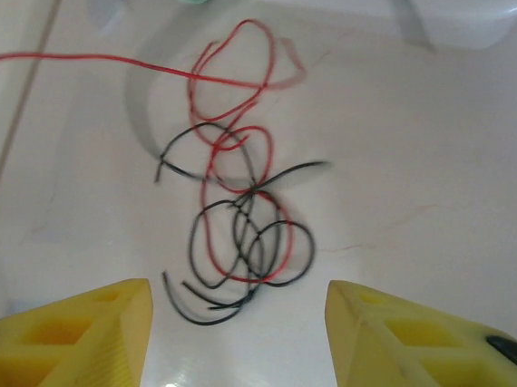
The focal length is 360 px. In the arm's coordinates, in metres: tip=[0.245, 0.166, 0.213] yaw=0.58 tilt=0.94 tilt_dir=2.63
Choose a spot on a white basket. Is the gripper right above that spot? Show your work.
White basket: at (466, 13)
Spot straight below the gripper: (387, 294)
Offset right in the image ≈ 0.074 m
Offset up in the image ≈ 0.132 m
Image right, in the arm's axes = (cos(yaw), sin(yaw)) = (cos(0.58), sin(0.58)) = (0.836, 0.548)
Image up, in the arm's axes = (-sin(yaw), cos(yaw)) = (-0.548, 0.836)
Move = offset right × image right + offset up × image up = 0.074 × (0.836, 0.548) + 0.132 × (-0.548, 0.836) = (-0.010, 0.151) m
New position = tip + move = (0.245, 0.166) + (-0.010, 0.151) = (0.235, 0.317) m
Length of the move = √((-0.010)² + 0.151²) = 0.151 m
Lined up (within 0.02 m)? 0.151 ≥ 0.02, so no
